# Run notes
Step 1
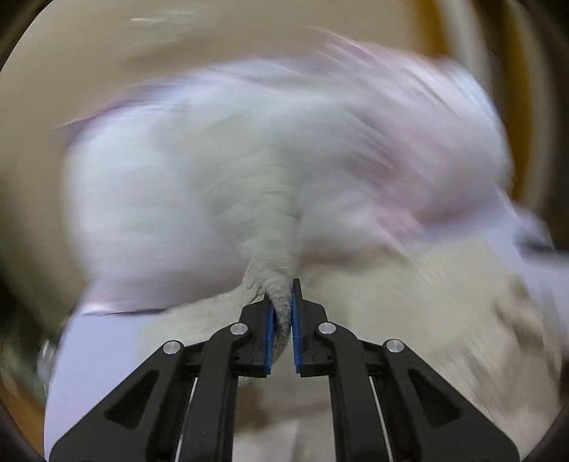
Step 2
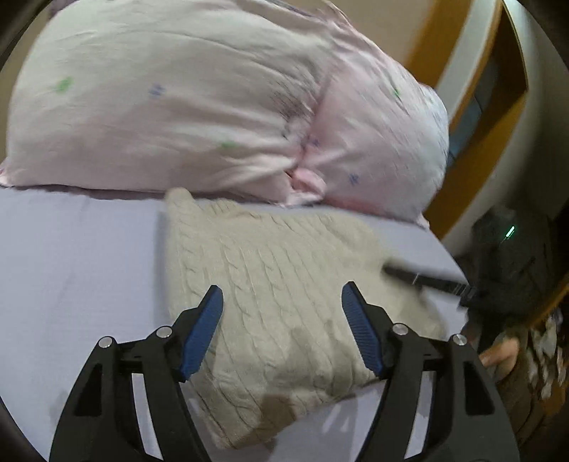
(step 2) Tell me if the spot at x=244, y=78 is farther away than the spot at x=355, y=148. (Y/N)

N

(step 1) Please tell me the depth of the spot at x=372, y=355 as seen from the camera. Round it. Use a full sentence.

Along the camera's viewing axis, the spot at x=372, y=355 is 7 centimeters out.

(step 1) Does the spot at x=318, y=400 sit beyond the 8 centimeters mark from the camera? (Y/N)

Y

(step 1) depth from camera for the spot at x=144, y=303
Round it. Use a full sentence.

The distance from the camera to the spot at x=144, y=303 is 28 centimeters.

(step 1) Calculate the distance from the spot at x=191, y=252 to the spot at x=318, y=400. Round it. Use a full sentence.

distance from the spot at x=191, y=252 to the spot at x=318, y=400 is roughly 23 centimeters

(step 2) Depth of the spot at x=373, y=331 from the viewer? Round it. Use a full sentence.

The spot at x=373, y=331 appears at a camera distance of 8 centimeters.

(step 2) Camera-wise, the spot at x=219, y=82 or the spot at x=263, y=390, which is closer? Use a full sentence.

Of the two, the spot at x=219, y=82 and the spot at x=263, y=390, the one nearest the camera is the spot at x=263, y=390.

